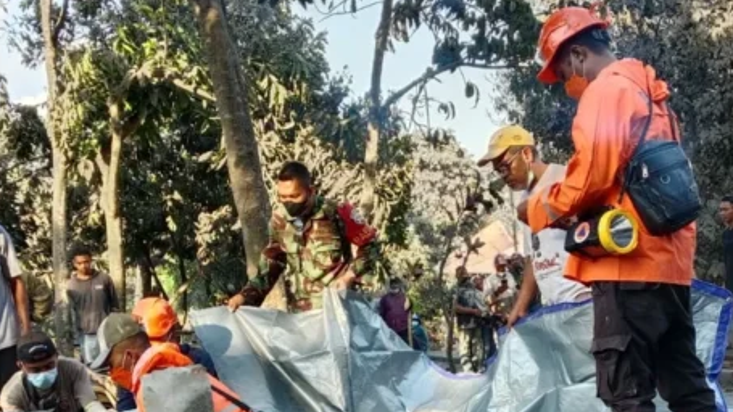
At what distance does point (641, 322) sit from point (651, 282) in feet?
0.46

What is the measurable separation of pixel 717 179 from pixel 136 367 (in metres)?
14.0

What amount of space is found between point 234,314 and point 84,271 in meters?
5.53

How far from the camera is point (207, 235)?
66.9 feet

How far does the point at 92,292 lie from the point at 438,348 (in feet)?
37.8

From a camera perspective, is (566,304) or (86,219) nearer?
(566,304)

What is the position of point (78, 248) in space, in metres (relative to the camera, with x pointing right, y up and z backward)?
(-2.81, -0.42, -11.88)

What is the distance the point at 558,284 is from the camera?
5.79 m

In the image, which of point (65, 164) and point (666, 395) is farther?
point (65, 164)

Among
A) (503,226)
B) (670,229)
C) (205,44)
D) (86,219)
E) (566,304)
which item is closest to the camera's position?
(670,229)

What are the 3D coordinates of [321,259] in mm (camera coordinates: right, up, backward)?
(-239, -288, -6417)

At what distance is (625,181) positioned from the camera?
400 cm

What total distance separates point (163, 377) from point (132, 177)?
15794 mm

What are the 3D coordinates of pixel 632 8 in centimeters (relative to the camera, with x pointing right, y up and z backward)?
(395, 294, -1767)

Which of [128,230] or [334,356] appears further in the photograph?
[128,230]

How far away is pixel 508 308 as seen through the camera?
49.0ft

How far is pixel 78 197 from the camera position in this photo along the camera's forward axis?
21.0m

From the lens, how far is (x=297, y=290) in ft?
21.6

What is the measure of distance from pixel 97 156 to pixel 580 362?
1223cm

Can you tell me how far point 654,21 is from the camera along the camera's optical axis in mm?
17754

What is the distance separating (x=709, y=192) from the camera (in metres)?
17.7

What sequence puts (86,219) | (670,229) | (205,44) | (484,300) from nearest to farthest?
(670,229), (205,44), (484,300), (86,219)

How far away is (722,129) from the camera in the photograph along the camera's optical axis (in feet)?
56.3
